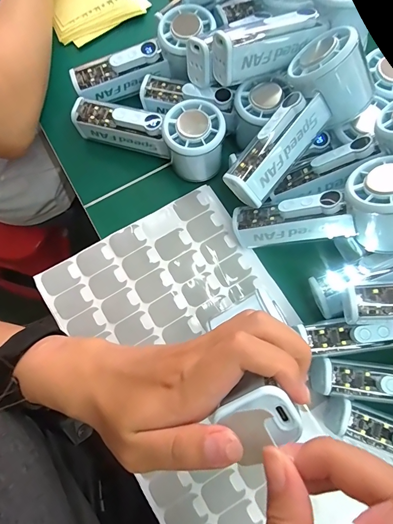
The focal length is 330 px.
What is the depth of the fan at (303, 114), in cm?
27.8
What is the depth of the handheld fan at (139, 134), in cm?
32.9
